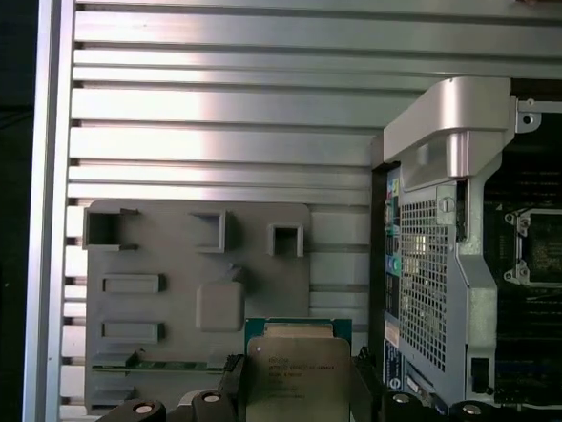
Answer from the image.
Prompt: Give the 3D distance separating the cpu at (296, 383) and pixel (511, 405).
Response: ~23.9cm

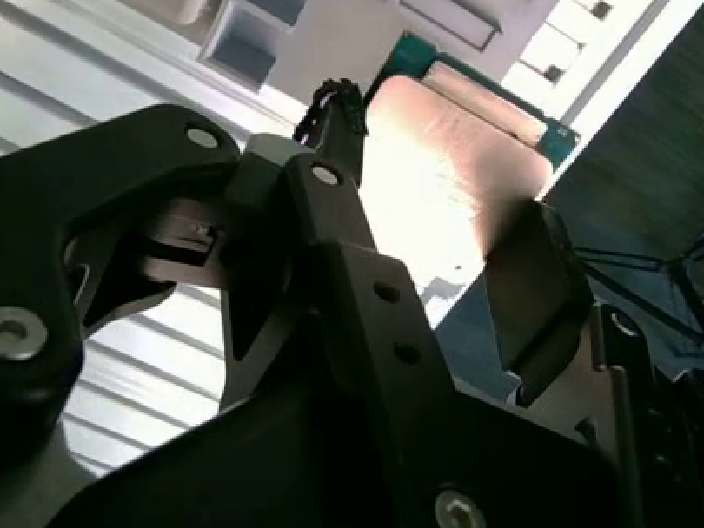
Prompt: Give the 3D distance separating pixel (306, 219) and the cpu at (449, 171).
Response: ~6.0cm

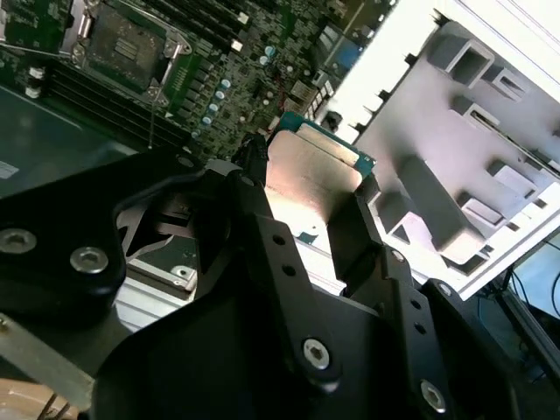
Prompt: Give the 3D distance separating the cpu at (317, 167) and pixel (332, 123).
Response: ~4.9cm

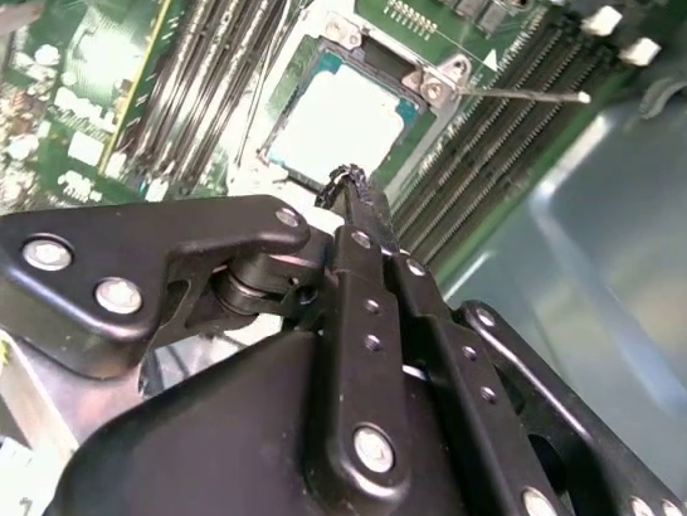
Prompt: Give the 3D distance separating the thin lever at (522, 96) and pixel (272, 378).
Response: ~18.1cm

